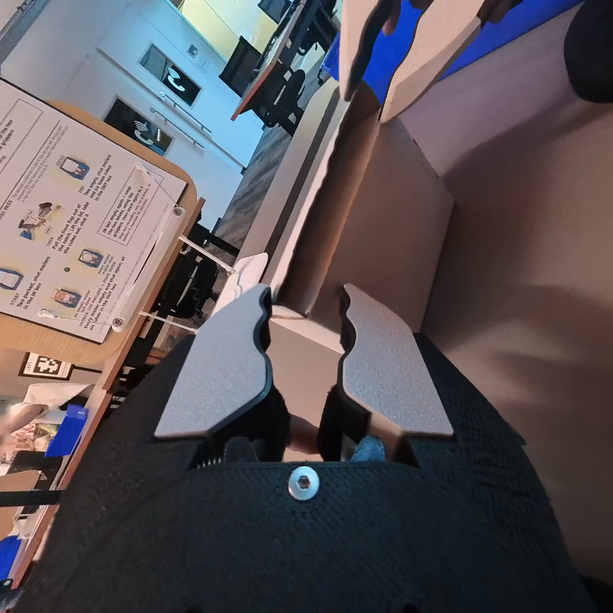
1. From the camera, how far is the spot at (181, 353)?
0.3 feet.
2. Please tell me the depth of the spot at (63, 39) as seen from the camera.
10.9 feet.
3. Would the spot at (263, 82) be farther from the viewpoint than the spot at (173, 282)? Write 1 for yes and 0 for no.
1
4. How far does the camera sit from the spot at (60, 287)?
1.2 feet.
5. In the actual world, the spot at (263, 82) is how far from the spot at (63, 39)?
11.5 feet.
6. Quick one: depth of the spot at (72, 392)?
6.7 feet.
